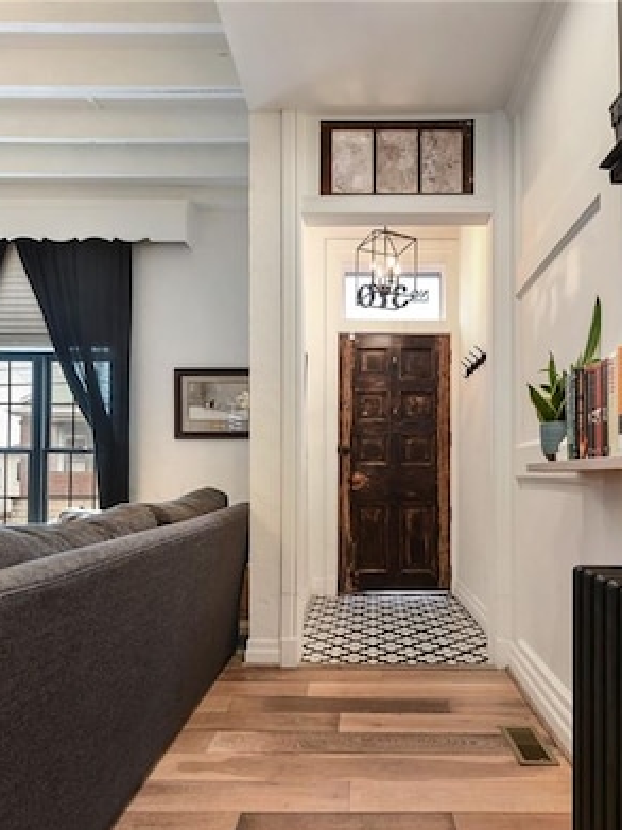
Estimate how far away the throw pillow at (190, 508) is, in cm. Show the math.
Edges: (154, 516), (227, 493)
True span ≈ 35.0 cm
Apparent span = sqrt((227 - 154)^2 + (516 - 493)^2) = 77 px
Focal length ≈ 640 px
Distance from the camera = focal length * true span / apparent span = 640 * 35.0 / 77 = 290.9 cm
